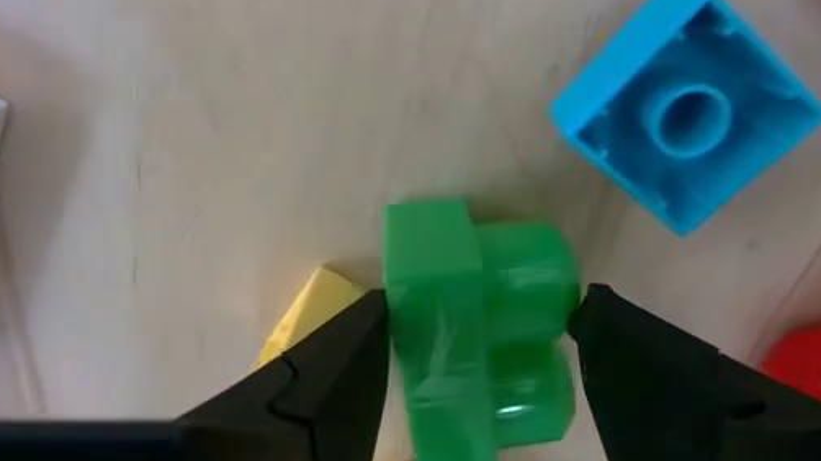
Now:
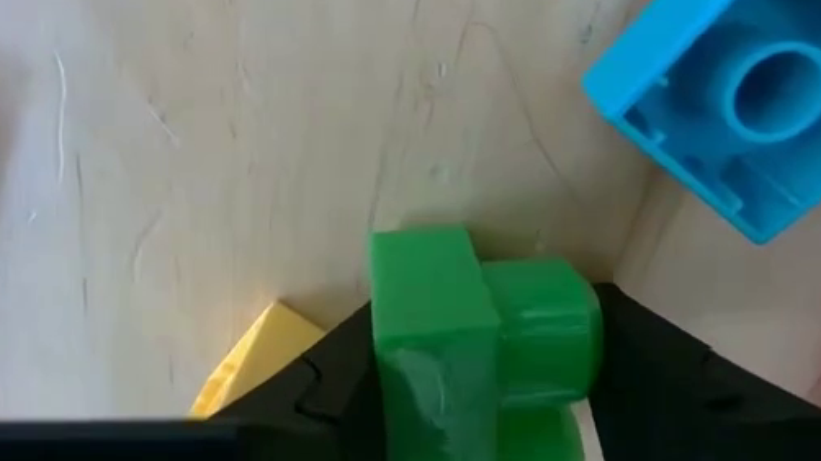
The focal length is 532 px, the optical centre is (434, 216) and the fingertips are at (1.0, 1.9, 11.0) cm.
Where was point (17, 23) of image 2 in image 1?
[96, 41]
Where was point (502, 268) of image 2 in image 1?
[494, 229]
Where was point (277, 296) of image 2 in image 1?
[322, 262]
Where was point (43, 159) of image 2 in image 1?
[109, 154]
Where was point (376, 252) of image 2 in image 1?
[389, 221]
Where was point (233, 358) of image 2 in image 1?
[287, 320]
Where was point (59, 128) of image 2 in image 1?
[124, 127]
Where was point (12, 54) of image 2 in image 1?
[88, 63]
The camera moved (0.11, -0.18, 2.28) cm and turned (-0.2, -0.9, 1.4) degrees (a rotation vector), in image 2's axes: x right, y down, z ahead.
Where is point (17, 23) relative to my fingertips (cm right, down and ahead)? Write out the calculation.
Same point in image 1: (96, 41)
Lens distortion: small
Corrected for the turn = (96, 41) rotated by (0.2, 0.9, -1.4) degrees = (103, 49)
Disparity in x = 103 − 17 = 86 px
Pixels from centre = 103 − 434 = -331 px
Depth = (focal length × move right − pixels from centre × move ahead) ÷ disparity = (532 × 0.11 − (-331) × 2.28) ÷ 86 = (58.52 − (-754.68)) ÷ 86 = 813.2 ÷ 86 = 9.5 cm
Right of the camera = (x − centre x) × depth ÷ focal length = (17 − 434) × 9.5 ÷ 532 = -7.4 cm
Down from the camera = (y − centre y) × depth ÷ focal length = (23 − 216) × 9.5 ÷ 532 = -3.4 cm
Offset = (right, down, depth) − fingertips = (-7.4, -3.4, 9.5) − (1.0, 1.9, 11.0) = (-8.4, -5.3, -1.5) cm
If I closed now, would that point be between the fingertips? no
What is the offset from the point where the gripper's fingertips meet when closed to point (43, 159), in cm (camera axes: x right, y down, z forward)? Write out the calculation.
Same point in image 1: (109, 154)
Lens distortion: small
Corrected for the turn = (109, 154) rotated by (0.2, 0.9, -1.4) degrees = (119, 160)
Disparity in x = 119 − 43 = 76 px
Pixels from centre = 119 − 434 = -315 px
Depth = (focal length × move right − pixels from centre × move ahead) ÷ disparity = (532 × 0.11 − (-315) × 2.28) ÷ 76 = (58.52 − (-718.2)) ÷ 76 = 776.72 ÷ 76 = 10.2 cm
Right of the camera = (x − centre x) × depth ÷ focal length = (43 − 434) × 10.2 ÷ 532 = -7.5 cm
Down from the camera = (y − centre y) × depth ÷ focal length = (159 − 216) × 10.2 ÷ 532 = -1.1 cm
Offset = (right, down, depth) − fingertips = (-7.5, -1.1, 10.2) − (1.0, 1.9, 11.0) = (-8.5, -3.0, -0.8) cm
If I closed now, would that point be between the fingertips? no
